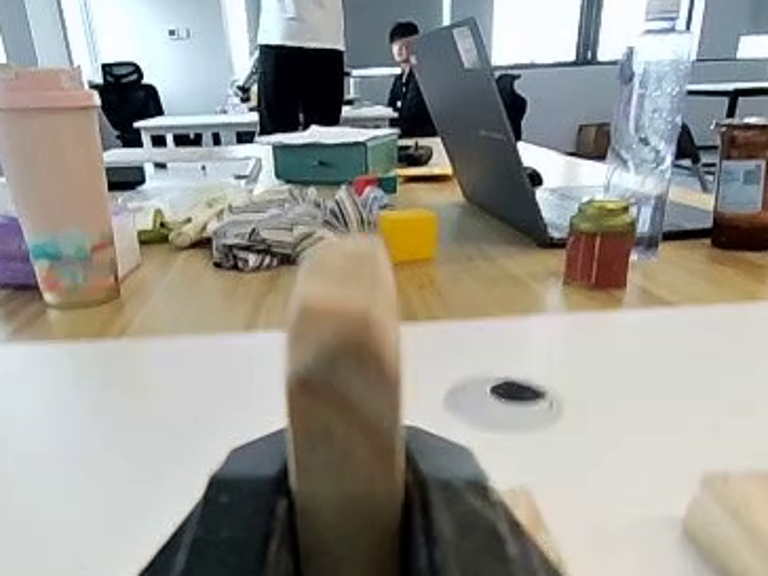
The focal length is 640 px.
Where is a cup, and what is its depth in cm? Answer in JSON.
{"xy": [43, 110], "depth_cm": 41.8}
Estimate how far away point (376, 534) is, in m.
0.076
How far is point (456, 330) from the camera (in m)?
0.383
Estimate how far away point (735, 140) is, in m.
0.546
